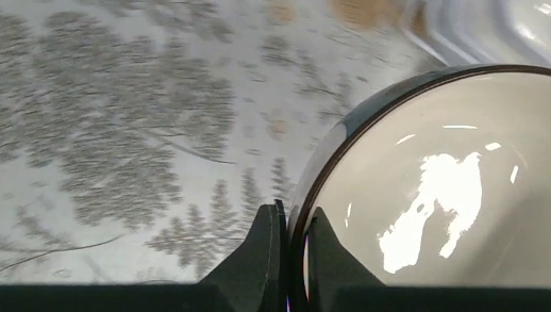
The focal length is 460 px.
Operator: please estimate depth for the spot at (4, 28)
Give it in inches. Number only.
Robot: 8.7
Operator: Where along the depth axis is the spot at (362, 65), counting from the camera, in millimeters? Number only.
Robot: 286
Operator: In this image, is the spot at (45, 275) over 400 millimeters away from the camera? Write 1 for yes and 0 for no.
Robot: 0
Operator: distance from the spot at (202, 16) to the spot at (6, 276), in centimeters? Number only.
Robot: 16.7
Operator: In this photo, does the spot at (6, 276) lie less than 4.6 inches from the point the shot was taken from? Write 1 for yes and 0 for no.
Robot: 0
